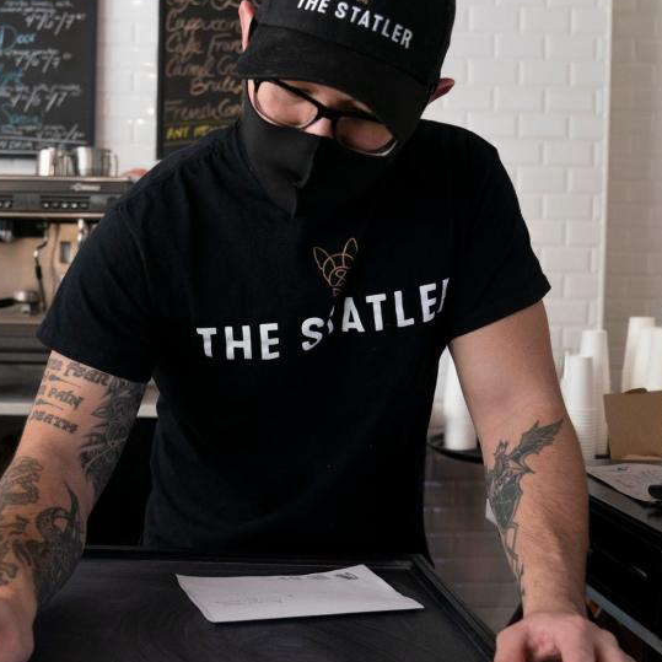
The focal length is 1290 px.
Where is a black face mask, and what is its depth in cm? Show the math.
Pixel: (306, 167)
Endpoints: (240, 140), (366, 192)
Apparent size = sqrt((366 - 240)^2 + (192 - 140)^2) = 136 px
True size ≈ 13.7 cm
Distance = focal length * true size / apparent size = 1290 * 13.7 / 136 = 129.9 cm
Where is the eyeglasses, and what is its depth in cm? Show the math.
Pixel: (313, 111)
Endpoints: (251, 89), (394, 144)
Apparent size = sqrt((394 - 251)^2 + (144 - 89)^2) = 153 px
True size ≈ 15.0 cm
Distance = focal length * true size / apparent size = 1290 * 15.0 / 153 = 126.5 cm
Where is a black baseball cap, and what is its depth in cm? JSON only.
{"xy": [359, 14], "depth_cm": 117.3}
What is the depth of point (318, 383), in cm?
144.7
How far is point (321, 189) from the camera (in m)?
1.300
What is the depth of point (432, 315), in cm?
142.5
